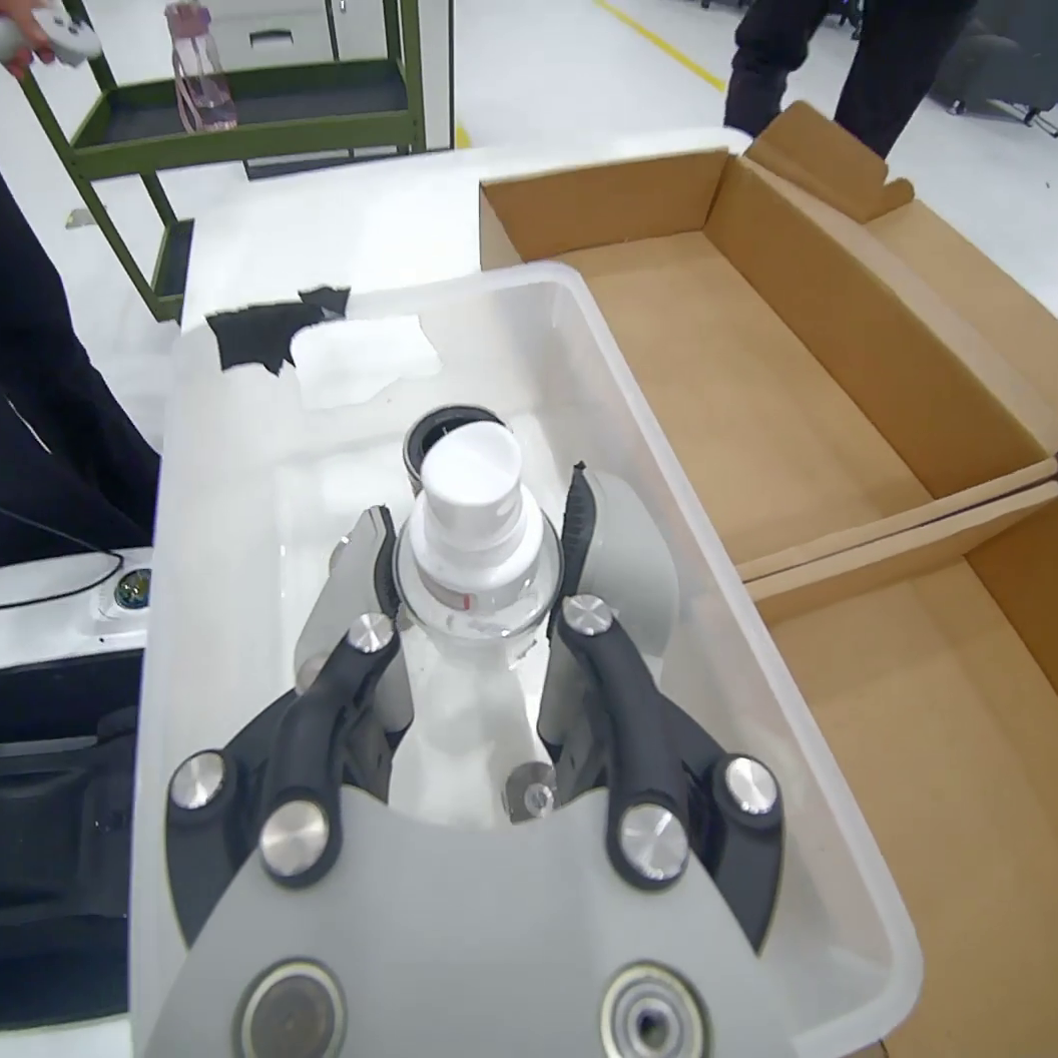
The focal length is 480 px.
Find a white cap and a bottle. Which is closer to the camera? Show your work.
White cap: at (474, 527), depth ≈ 8.5 cm
Bottle: at (206, 108), depth ≈ 89.4 cm
Depths: 8.5 < 89.4
Closer to the camera: white cap
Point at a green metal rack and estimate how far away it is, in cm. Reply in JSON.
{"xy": [367, 100], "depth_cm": 97.1}
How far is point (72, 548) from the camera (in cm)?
56.7
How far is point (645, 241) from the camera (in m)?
0.398
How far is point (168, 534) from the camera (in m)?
0.177
